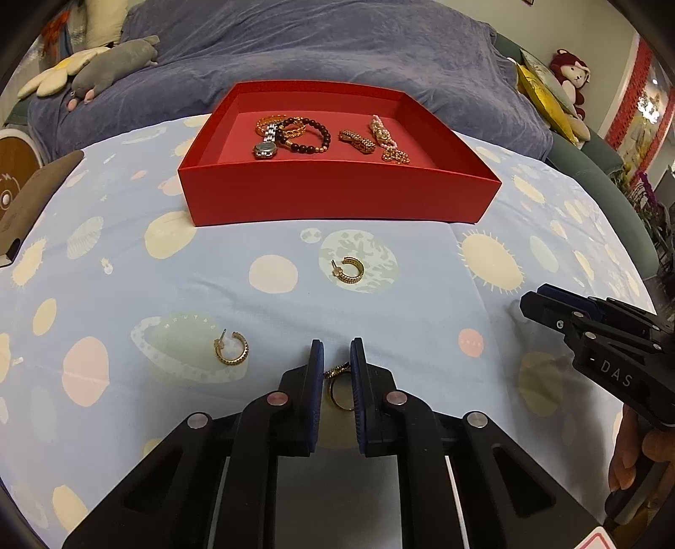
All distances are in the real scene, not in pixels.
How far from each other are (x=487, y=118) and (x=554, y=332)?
3.084 feet

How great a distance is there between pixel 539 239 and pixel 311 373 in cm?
28.9

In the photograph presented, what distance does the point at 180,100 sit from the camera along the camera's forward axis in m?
0.522

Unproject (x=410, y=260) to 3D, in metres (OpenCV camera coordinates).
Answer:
(0.049, -0.016, 0.176)

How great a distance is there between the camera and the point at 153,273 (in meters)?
0.139

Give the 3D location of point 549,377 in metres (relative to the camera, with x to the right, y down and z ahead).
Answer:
(0.154, 0.068, 0.136)

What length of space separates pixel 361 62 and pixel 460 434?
0.958m

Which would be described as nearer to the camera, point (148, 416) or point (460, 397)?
point (148, 416)

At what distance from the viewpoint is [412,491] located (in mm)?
41

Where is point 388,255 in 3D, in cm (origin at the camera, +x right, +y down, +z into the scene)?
(3.4, -1.9, 17.5)

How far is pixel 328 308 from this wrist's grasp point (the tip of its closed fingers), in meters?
0.027

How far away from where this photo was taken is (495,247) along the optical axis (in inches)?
7.99

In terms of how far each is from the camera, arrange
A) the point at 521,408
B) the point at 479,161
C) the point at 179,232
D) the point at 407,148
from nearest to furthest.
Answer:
the point at 521,408 < the point at 179,232 < the point at 479,161 < the point at 407,148

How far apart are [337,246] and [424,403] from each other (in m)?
0.122

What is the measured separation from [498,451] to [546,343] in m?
0.157

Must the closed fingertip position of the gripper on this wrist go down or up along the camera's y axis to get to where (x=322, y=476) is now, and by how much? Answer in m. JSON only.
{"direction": "down", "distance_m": 0.053}

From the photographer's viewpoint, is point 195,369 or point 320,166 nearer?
point 195,369

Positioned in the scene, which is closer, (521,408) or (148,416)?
(148,416)

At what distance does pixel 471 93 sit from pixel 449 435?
1096mm

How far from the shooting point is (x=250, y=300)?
0.464 feet

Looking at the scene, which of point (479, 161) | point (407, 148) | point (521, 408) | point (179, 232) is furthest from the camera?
point (407, 148)

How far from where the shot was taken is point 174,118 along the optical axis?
553 millimetres

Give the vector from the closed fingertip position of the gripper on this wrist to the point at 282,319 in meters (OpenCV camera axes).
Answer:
(-0.030, -0.016, 0.008)

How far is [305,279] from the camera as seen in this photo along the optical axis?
15.5 centimetres

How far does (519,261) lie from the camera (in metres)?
0.200

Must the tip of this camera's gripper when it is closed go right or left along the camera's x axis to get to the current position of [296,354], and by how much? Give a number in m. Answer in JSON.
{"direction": "left", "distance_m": 0.021}

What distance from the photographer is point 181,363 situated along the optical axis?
0.373 ft
